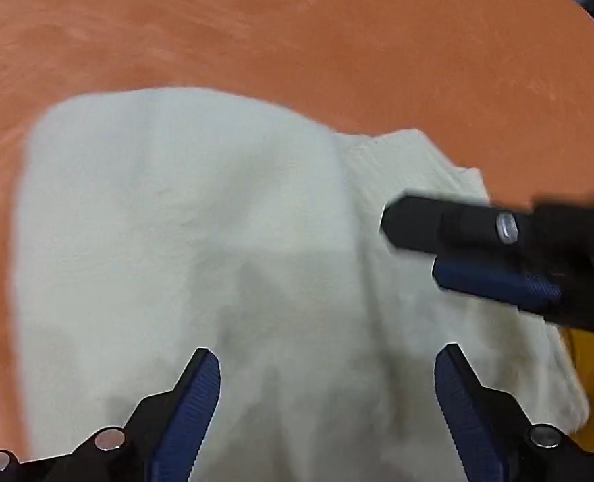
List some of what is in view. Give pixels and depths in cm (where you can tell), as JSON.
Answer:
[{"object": "cream sweater", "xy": [206, 270]}, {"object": "orange bedspread", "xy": [258, 21], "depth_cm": 41.0}]

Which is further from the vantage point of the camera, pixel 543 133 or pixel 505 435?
pixel 543 133

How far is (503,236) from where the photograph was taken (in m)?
0.102

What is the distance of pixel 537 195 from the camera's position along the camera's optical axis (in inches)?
13.71

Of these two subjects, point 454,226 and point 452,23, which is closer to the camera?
point 454,226

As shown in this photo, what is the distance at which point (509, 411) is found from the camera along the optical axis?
0.080 m

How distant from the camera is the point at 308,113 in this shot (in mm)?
342

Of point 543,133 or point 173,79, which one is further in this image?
point 543,133

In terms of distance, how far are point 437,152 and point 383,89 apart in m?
0.110

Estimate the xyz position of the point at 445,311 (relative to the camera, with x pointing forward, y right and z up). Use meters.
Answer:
(0.222, 0.082, -0.039)

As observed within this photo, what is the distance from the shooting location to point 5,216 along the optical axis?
24.0 cm

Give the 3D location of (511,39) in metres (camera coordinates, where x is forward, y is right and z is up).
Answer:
(0.533, 0.324, 0.316)

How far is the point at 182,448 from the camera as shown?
8.5cm

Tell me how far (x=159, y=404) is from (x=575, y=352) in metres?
0.296

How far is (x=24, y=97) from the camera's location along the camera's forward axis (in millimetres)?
303

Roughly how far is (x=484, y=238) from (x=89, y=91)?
33.9 cm

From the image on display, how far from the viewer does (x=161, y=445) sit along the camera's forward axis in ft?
0.249

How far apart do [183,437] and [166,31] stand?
0.403 meters
